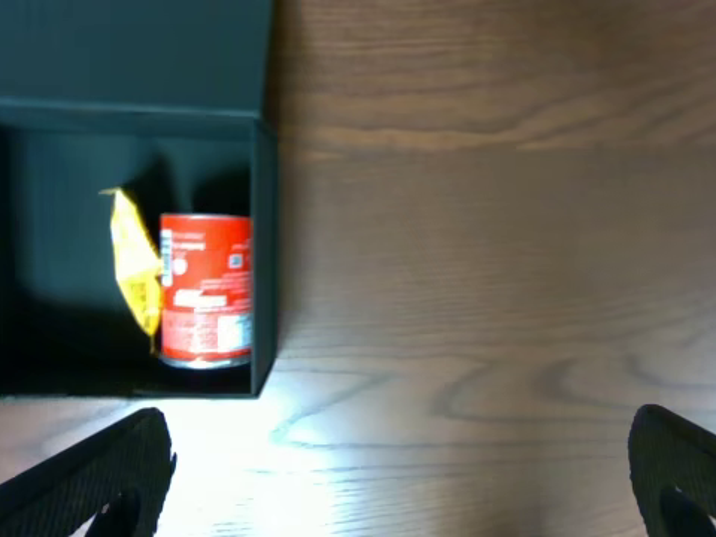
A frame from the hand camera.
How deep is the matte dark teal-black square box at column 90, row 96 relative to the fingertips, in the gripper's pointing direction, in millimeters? 228
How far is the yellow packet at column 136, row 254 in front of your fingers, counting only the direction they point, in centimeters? 23.2
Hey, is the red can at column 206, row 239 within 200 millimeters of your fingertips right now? no
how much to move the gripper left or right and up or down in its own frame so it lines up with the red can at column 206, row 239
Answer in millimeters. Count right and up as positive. [-121, -42]
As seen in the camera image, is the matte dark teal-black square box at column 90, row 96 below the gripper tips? no
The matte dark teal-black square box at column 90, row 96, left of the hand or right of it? left
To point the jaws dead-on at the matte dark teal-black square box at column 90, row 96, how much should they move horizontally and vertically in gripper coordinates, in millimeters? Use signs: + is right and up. [-181, 45]
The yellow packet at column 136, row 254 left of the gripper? yes
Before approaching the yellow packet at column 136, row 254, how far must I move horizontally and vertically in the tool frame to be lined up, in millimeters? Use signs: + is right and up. [-178, -59]
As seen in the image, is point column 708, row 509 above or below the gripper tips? below
